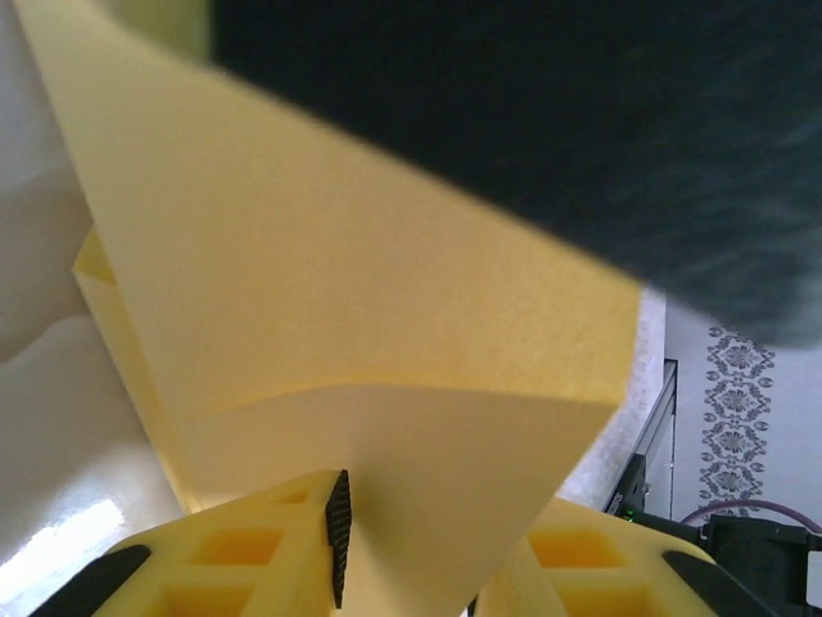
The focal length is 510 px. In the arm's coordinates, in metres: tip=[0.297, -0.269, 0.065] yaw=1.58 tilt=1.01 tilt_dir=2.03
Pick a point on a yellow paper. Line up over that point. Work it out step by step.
Yellow paper: pixel (310, 307)
Spot straight below the gripper: (235, 443)
Offset right in the picture ≈ -0.016 m (as if seen from straight overhead; perspective puts the point's pixel right of the landing spot)
Offset up in the picture ≈ 0.036 m
Picture right, in the arm's axes = (cos(yaw), sin(yaw)) = (cos(1.58), sin(1.58)) = (-0.009, 1.000)
Picture up, in the arm's axes = (-sin(yaw), cos(yaw)) = (-1.000, -0.009)
Move = offset right * picture right + offset up * picture up = -0.016 * (-0.009, 1.000) + 0.036 * (-1.000, -0.009) = (-0.036, -0.016) m
Goal = tip + move = (0.297, -0.269) + (-0.036, -0.016) = (0.261, -0.285) m
Distance to move = sqrt((-0.036)^2 + (-0.016)^2) = 0.039 m
Lined up to begin with (within 0.02 m)? 0.039 >= 0.02, so no
